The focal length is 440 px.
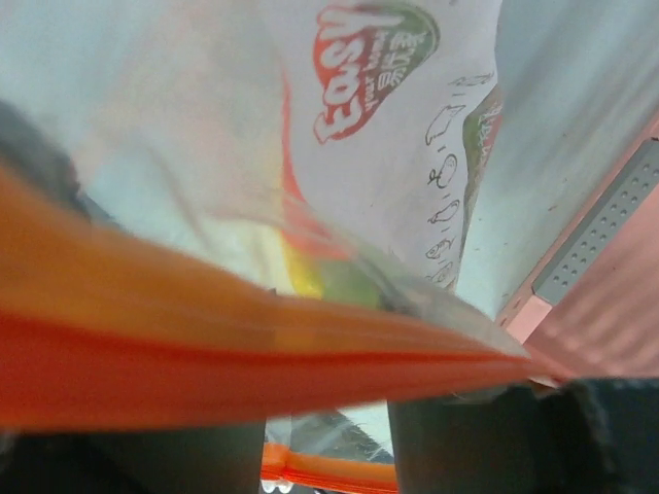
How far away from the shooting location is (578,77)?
9.58 inches

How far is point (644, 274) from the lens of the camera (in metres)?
0.258

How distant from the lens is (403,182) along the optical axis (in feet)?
0.455

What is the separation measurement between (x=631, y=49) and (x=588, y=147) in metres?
0.053

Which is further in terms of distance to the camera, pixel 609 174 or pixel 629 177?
pixel 609 174

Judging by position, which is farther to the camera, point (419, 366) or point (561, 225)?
point (561, 225)

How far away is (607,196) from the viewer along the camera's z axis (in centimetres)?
18.9

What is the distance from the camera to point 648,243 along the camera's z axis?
253 millimetres

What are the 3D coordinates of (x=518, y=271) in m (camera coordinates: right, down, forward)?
(0.120, 0.015, 0.280)

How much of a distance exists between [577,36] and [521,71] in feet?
0.103

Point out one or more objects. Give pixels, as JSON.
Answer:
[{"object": "zipper", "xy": [198, 350]}]

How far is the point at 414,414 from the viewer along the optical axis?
0.082 meters

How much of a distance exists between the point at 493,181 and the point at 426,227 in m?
0.147

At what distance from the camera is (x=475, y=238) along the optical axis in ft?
0.930

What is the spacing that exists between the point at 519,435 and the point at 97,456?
41mm

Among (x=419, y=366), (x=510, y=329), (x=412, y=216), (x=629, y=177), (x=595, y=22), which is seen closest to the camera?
(x=419, y=366)

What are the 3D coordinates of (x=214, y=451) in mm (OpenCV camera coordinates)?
(-17, 30, 65)

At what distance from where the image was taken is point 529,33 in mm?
245
